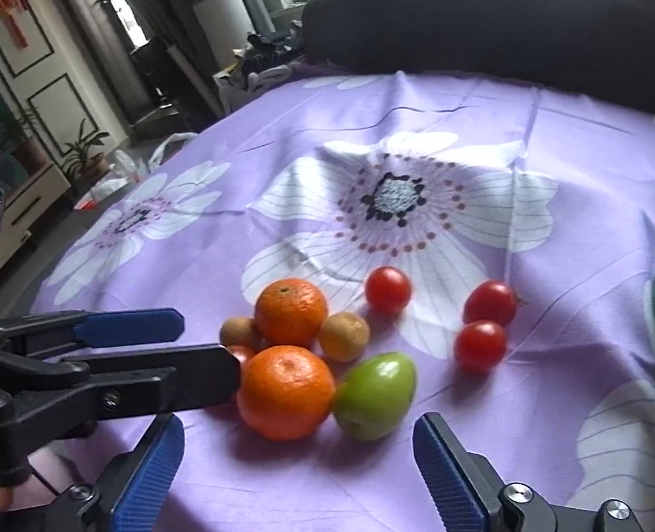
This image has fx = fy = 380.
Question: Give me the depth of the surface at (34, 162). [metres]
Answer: around 1.642 metres

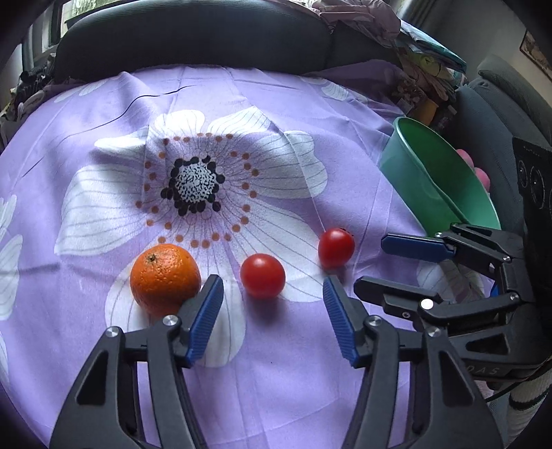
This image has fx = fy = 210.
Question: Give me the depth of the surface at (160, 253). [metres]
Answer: around 0.102 metres

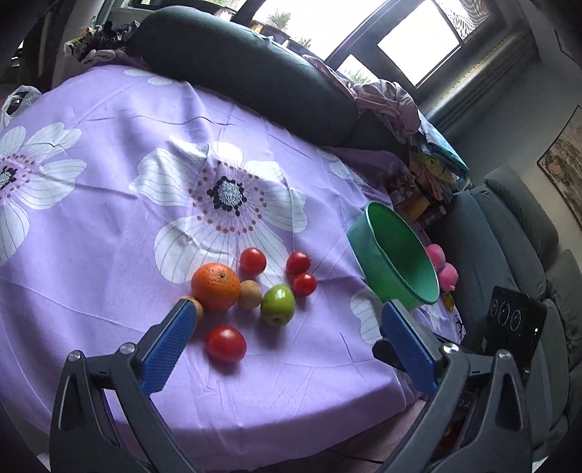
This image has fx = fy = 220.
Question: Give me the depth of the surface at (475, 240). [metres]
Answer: around 0.702 metres

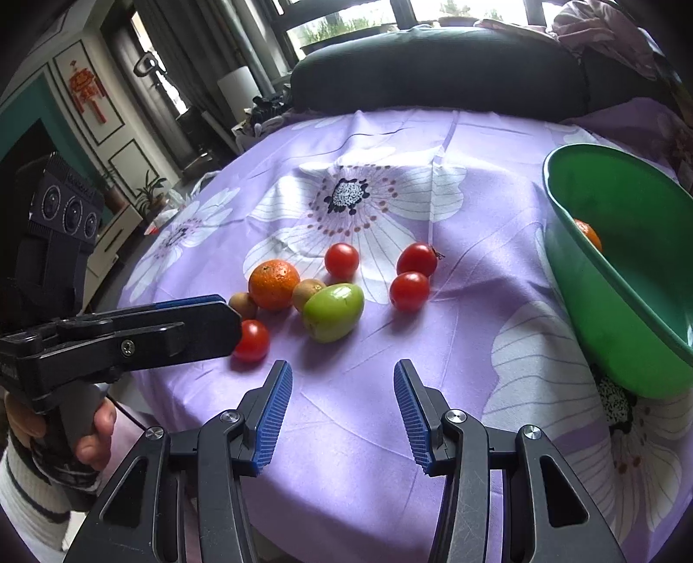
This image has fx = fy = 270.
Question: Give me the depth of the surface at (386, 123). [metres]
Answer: around 0.415 metres

